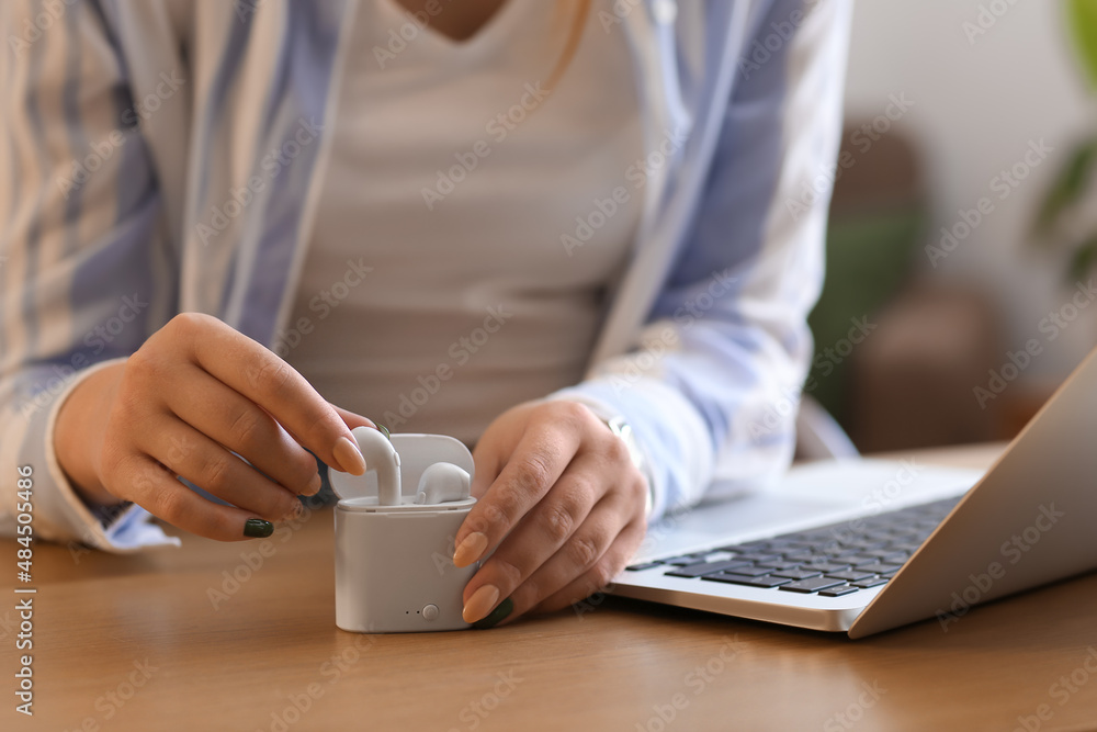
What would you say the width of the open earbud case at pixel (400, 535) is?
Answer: 5.0 centimetres.
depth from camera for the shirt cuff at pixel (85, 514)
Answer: 66.0 centimetres.
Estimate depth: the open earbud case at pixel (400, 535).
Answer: 53.3 centimetres.
